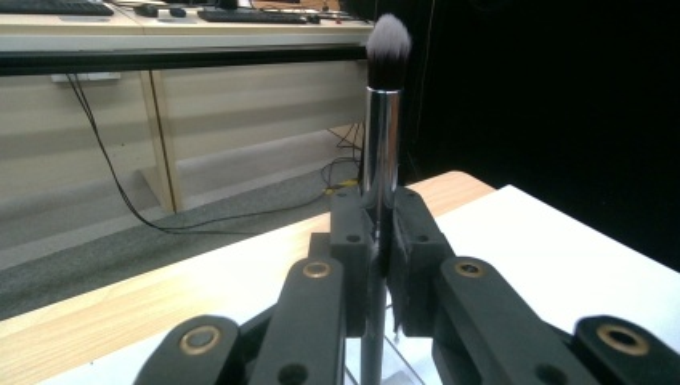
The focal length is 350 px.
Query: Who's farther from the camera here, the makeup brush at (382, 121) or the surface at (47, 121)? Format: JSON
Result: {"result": "surface at (47, 121)"}
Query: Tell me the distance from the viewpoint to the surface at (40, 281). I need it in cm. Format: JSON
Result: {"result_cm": 114.4}
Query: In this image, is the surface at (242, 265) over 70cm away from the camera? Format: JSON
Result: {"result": false}
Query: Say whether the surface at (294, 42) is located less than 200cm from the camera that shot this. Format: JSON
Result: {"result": true}
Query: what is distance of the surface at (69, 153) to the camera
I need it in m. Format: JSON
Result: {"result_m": 1.098}
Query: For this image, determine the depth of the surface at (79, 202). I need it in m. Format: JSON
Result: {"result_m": 1.353}
